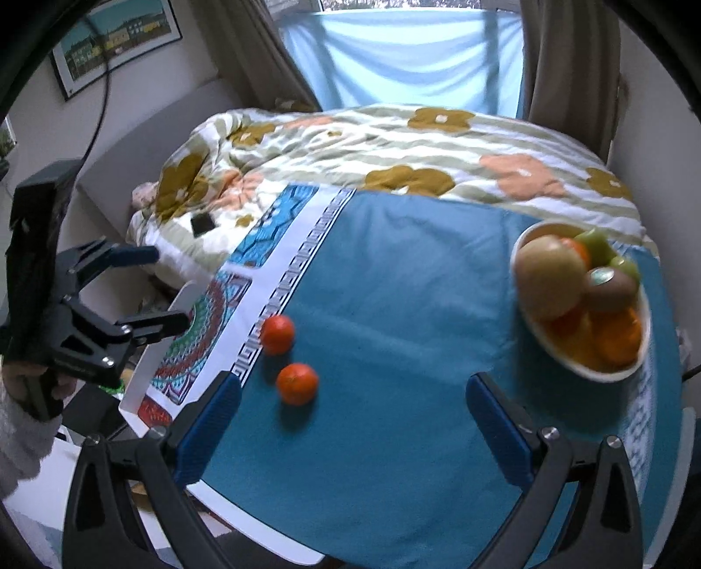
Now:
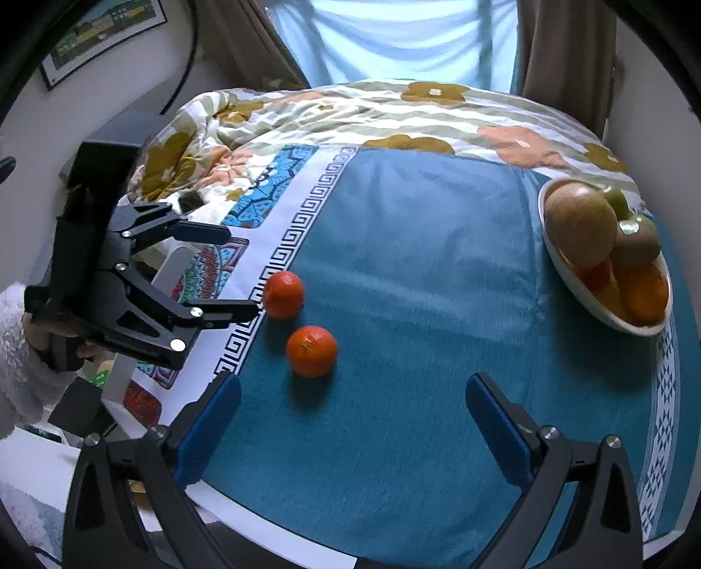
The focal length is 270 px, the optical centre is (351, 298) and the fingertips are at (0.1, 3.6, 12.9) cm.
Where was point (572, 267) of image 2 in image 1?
[535, 319]
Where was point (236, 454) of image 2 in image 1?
[231, 463]
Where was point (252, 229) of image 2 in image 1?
[255, 269]
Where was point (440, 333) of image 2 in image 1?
[407, 375]
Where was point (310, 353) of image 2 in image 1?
[296, 385]
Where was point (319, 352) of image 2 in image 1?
[304, 385]
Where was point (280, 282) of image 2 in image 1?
[274, 324]
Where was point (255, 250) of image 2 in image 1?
[256, 289]
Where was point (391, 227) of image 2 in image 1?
[375, 275]
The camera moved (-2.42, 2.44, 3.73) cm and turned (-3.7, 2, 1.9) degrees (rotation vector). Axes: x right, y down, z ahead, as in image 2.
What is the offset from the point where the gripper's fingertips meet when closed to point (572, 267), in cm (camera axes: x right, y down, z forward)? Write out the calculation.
Same point in image 1: (535, 319)
Lens distortion: too large to triangulate
Estimated depth ≈ 16.2 cm
Right of the camera ≈ 18.0 cm
Down from the camera ≈ -2.5 cm
Offset = (right, down, depth) − fingertips = (18.0, -2.5, 16.2) − (0.1, 3.6, 12.9) = (17.9, -6.1, 3.3) cm
Between the fingers? no
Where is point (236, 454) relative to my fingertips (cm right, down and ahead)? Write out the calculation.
Same point in image 1: (231, 463)
Lens distortion: too large to triangulate
Estimated depth ≈ 17.0 cm
Right of the camera ≈ -8.9 cm
Down from the camera ≈ 12.2 cm
Offset = (right, down, depth) − fingertips = (-8.9, 12.2, 17.0) − (0.1, 3.6, 12.9) = (-9.0, 8.6, 4.1) cm
Between the fingers? no
